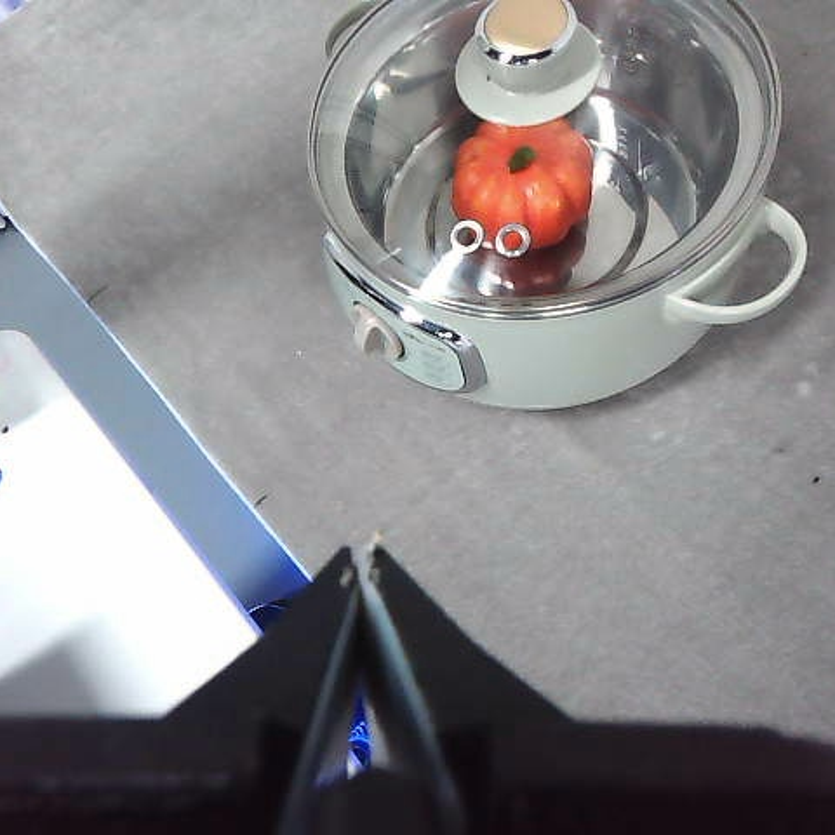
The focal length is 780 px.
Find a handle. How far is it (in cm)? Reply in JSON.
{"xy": [774, 221], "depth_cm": 37.9}
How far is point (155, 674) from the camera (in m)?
0.482
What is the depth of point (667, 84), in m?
0.449
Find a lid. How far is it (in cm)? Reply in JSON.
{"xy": [524, 157], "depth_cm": 43.5}
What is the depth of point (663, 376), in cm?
48.4
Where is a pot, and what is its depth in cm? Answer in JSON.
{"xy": [512, 322], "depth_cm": 37.7}
